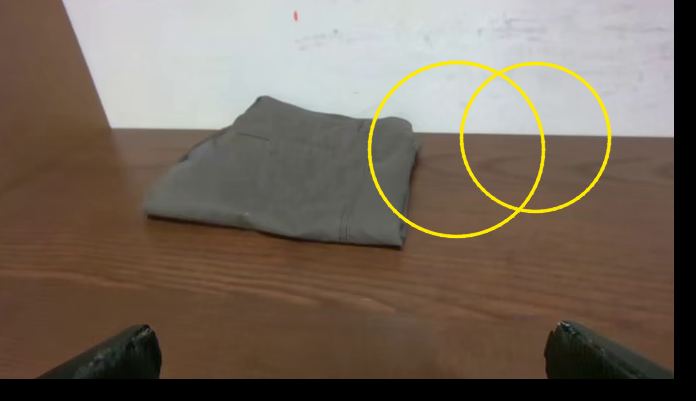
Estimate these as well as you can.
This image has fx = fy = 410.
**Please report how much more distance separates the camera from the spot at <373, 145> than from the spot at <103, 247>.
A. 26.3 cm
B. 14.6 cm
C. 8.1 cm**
C

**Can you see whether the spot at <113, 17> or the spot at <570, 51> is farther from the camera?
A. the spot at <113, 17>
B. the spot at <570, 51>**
A

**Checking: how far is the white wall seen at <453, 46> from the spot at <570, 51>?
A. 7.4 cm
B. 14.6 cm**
B

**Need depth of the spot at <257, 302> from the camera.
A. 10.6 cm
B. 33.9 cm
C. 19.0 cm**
B

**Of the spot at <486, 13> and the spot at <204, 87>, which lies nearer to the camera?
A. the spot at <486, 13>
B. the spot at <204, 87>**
A

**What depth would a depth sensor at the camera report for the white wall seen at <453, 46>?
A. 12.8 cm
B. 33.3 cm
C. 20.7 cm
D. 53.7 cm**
D

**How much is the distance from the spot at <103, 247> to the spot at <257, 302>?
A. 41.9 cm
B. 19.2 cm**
B

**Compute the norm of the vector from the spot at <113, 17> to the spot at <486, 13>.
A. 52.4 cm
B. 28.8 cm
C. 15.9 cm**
A

